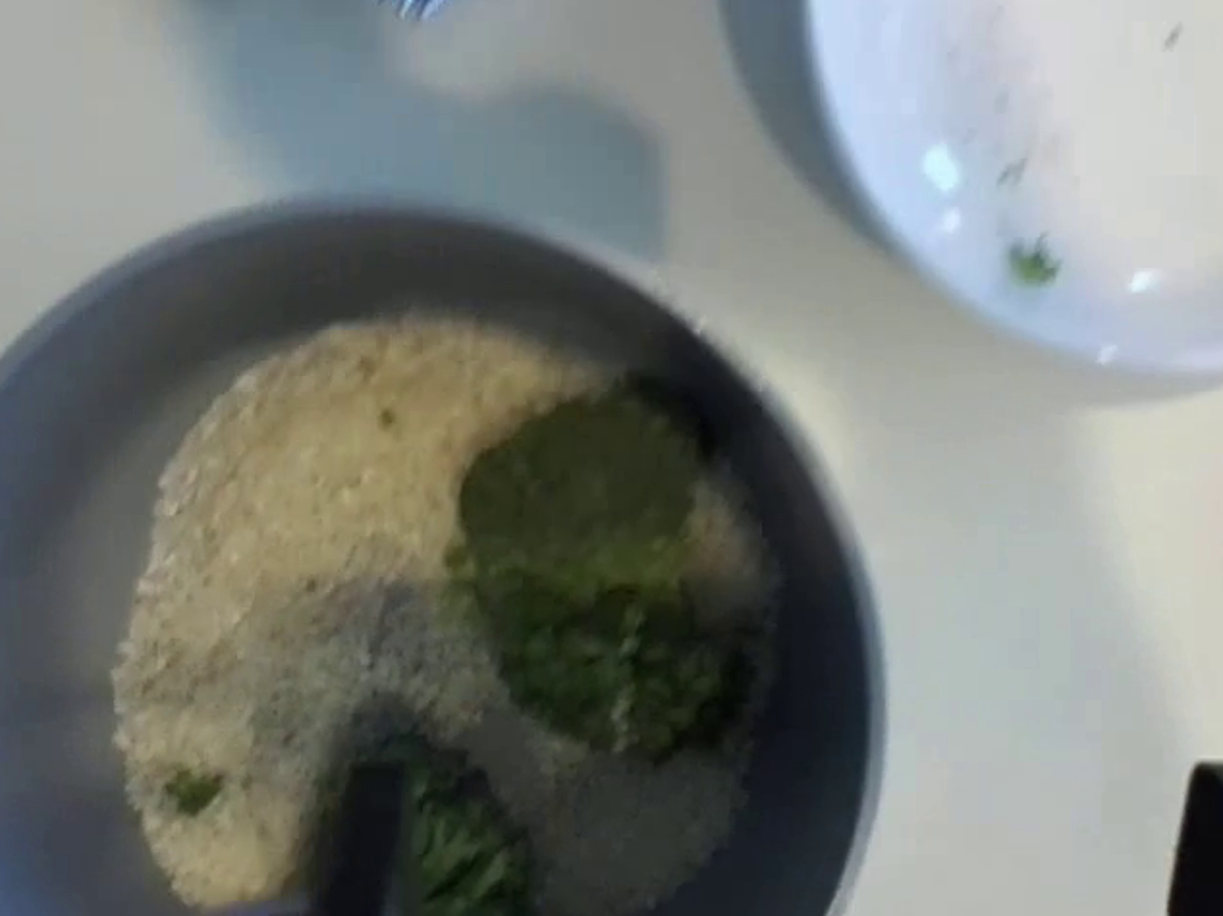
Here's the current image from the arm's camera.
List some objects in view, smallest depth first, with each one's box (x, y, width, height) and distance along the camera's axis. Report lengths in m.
green broccoli: [448, 388, 297, 374]; 0.344 m
green broccoli: [1007, 235, 54, 52]; 0.358 m
green broccoli: [166, 766, 60, 52]; 0.377 m

